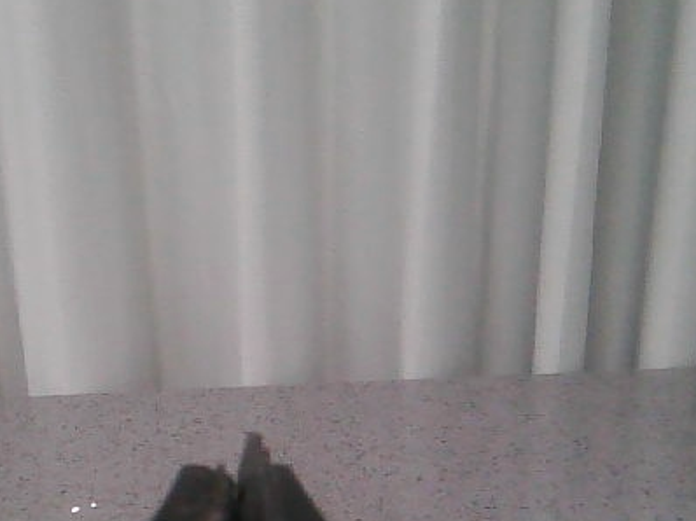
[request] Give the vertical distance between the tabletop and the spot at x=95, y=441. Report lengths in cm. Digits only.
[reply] 0.0
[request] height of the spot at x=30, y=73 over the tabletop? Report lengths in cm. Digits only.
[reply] 25.8
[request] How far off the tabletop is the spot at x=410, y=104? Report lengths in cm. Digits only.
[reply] 22.0
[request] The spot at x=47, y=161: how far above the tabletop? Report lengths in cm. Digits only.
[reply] 19.5
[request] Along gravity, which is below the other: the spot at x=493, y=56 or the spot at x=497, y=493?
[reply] spot at x=497, y=493
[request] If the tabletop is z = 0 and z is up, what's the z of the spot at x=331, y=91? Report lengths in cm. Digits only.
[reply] 23.2
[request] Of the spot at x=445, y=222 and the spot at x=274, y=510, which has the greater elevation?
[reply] spot at x=274, y=510
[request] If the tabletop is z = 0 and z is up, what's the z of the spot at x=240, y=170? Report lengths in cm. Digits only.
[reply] 17.9
